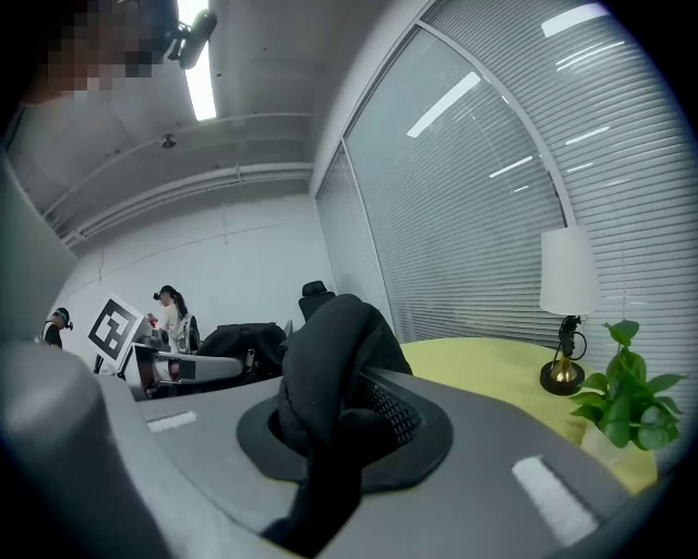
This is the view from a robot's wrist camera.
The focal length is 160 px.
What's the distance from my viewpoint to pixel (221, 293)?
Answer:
In this image, the depth of pixel (221, 293) is roughly 1.90m.
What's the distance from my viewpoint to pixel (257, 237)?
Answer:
In this image, the depth of pixel (257, 237) is roughly 2.11m.
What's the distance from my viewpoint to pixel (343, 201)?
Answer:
In this image, the depth of pixel (343, 201) is roughly 1.53m.
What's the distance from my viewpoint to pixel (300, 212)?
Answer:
In this image, the depth of pixel (300, 212) is roughly 2.33m.
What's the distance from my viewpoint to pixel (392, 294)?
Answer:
In this image, the depth of pixel (392, 294) is roughly 1.18m.
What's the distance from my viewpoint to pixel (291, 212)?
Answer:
In this image, the depth of pixel (291, 212) is roughly 2.29m.
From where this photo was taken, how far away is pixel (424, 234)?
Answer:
Pixel (424, 234) has a depth from the camera of 0.82m.
